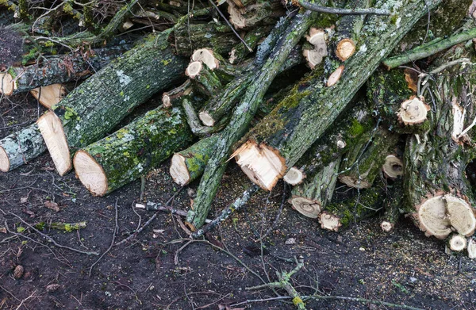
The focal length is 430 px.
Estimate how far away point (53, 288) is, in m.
3.057
